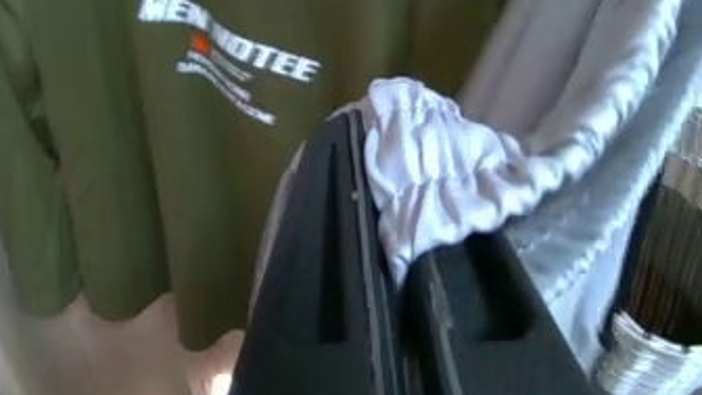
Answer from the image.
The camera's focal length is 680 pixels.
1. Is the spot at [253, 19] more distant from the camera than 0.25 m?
Yes
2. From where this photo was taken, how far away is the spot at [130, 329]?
0.905 m
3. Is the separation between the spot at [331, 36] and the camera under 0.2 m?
No
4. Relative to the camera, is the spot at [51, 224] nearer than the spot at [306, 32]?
No
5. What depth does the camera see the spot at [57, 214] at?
0.664 m
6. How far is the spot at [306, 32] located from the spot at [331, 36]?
0.019 m
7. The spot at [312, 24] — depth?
0.492 m
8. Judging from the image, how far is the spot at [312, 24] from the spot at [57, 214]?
0.344 m
